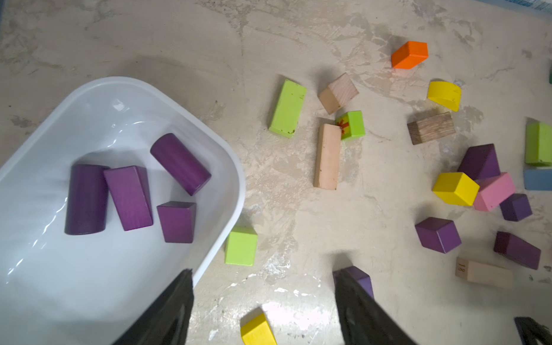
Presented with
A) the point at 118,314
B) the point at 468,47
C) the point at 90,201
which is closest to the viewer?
the point at 90,201

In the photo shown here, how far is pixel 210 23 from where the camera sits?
0.24m

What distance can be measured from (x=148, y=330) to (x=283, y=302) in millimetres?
207

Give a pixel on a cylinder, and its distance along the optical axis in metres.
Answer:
[180, 163], 0.189 metres

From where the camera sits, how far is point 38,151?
14.4 centimetres

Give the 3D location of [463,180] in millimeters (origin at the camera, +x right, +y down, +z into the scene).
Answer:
(239, 9, 268)

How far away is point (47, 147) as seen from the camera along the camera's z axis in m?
0.15

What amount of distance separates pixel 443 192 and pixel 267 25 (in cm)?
31.2

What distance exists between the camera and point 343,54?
10.80 inches

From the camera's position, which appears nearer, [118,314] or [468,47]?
[118,314]

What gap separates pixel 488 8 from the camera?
1.118 ft

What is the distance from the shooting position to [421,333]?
277 millimetres

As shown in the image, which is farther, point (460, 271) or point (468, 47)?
point (468, 47)

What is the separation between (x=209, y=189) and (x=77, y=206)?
115 millimetres

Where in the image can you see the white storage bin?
[237, 183]

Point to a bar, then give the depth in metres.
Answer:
(128, 198), 0.189 metres

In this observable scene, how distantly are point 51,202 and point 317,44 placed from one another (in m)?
0.34

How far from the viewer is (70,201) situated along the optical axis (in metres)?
0.17

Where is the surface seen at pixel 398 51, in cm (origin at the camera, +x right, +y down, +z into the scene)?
(16.9, -15.7, 27.9)

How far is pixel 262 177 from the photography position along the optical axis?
0.24 metres
